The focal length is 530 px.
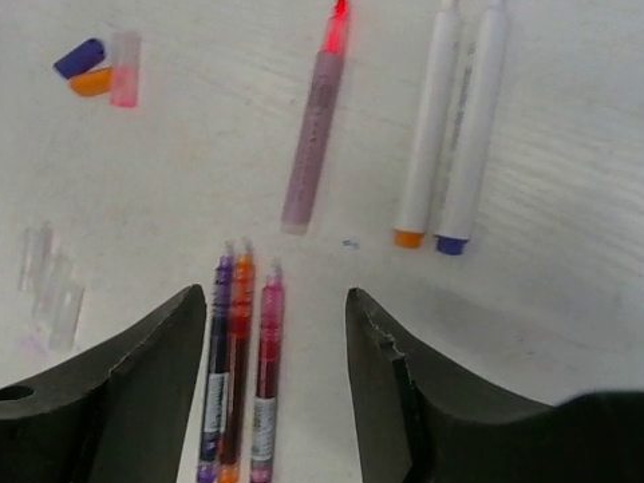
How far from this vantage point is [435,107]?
0.212 m

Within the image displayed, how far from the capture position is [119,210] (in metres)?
0.290

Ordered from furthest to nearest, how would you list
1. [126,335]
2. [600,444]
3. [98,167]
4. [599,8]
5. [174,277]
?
[98,167] → [174,277] → [599,8] → [126,335] → [600,444]

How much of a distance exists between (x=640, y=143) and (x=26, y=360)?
350mm

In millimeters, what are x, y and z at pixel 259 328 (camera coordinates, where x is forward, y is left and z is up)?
(252, 31, -42)

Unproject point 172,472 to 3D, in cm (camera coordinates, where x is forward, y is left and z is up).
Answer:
(11.5, 3.3, -5.2)

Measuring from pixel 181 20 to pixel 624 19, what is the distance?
0.660ft

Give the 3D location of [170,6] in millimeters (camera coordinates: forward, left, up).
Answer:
(273, 80, 125)

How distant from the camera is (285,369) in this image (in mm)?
247

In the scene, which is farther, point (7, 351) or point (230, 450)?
point (7, 351)

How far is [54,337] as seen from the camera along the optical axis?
0.314m

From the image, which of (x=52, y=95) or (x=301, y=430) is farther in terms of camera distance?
(x=52, y=95)

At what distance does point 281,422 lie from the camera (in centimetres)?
24.8

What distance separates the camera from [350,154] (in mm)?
232

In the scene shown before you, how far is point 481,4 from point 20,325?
320 mm

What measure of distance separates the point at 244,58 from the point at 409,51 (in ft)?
0.269

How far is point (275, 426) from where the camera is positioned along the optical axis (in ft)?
0.817

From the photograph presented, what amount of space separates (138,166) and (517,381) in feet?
0.705

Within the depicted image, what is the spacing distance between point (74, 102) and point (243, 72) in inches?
4.72

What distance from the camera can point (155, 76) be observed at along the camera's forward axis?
0.910ft

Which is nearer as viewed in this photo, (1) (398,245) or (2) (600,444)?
(2) (600,444)

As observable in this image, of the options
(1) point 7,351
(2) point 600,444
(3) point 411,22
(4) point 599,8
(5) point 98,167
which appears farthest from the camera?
(1) point 7,351

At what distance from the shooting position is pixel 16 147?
32.7cm
